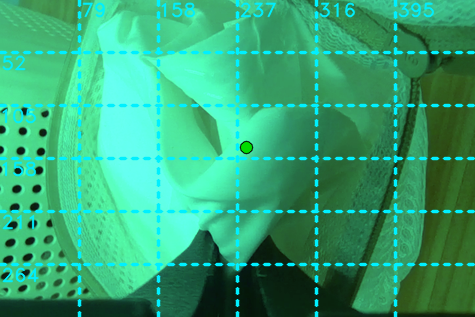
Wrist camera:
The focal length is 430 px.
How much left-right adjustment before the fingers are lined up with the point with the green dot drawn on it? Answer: 0.3 centimeters right
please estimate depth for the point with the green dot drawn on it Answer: 10.0 centimeters
